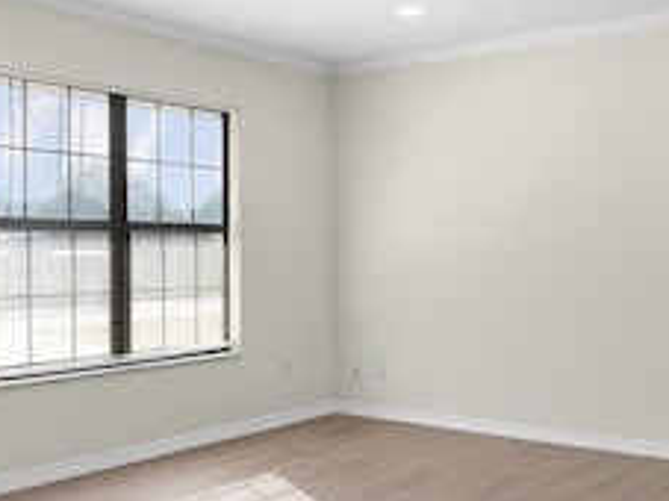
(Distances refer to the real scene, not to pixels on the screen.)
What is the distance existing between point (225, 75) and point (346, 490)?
2.74 meters

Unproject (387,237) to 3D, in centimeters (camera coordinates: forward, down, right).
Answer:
(655, -9, 34)

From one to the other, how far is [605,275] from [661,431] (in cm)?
95

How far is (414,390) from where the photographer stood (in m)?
6.42

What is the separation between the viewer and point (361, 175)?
6681 mm

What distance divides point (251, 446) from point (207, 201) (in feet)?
5.23

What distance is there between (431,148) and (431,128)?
14 centimetres

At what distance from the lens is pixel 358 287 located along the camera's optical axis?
6.69 m

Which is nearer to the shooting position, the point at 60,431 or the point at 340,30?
the point at 60,431

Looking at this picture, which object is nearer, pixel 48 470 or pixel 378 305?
pixel 48 470

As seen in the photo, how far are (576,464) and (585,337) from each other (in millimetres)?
829

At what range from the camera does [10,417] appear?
4454 mm

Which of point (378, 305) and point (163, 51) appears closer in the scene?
point (163, 51)

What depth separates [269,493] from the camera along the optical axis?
4.55m

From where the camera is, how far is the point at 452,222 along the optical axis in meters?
6.27

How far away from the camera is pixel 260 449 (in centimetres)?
552

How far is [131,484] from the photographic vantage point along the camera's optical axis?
4620 mm

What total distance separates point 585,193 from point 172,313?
103 inches

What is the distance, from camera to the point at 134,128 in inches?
212

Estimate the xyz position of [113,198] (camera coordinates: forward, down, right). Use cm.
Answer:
(524, -30, -129)

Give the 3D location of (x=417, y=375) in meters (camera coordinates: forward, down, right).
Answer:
(6.40, 0.86, 0.54)
